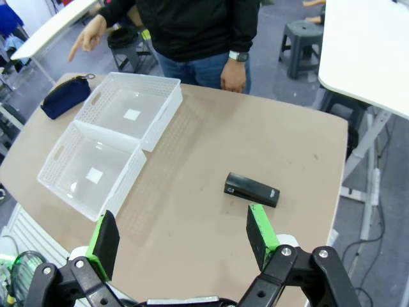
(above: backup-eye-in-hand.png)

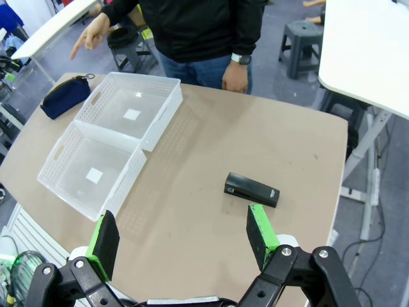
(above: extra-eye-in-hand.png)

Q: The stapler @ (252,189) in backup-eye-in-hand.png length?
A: 112 millimeters
